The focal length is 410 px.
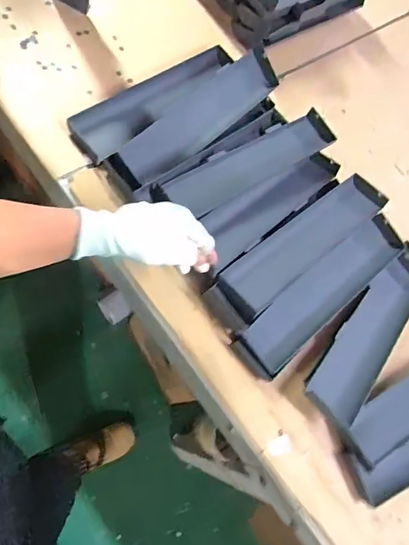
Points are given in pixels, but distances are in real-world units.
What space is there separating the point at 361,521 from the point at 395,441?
12.2 cm

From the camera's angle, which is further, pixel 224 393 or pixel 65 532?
pixel 65 532

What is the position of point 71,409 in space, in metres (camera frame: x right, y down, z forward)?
(-0.390, 0.401, 1.195)

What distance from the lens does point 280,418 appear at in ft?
1.89

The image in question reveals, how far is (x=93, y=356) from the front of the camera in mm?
1244

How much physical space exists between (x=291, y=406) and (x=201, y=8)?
0.75 metres

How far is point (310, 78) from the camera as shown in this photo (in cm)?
82.2

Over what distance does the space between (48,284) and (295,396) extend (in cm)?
89.1

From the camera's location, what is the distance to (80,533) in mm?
1184

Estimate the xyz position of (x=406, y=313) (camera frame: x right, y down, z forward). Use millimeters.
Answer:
(337, 68, 680)

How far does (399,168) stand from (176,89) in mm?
453

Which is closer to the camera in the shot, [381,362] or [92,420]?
[381,362]

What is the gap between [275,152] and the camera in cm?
67.9

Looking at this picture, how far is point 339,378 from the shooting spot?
59.8 centimetres

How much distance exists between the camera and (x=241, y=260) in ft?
1.91

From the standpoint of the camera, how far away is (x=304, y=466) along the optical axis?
22.53 inches

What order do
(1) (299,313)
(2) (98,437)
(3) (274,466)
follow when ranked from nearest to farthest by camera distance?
(3) (274,466) → (1) (299,313) → (2) (98,437)

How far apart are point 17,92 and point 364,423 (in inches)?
28.82

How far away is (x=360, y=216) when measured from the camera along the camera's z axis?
2.246 ft

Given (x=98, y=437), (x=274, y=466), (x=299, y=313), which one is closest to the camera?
(x=274, y=466)

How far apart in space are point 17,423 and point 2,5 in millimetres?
1008

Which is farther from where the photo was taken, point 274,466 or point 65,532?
point 65,532

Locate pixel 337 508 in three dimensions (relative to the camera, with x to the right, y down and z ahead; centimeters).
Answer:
(18.6, 33.0, 57.0)
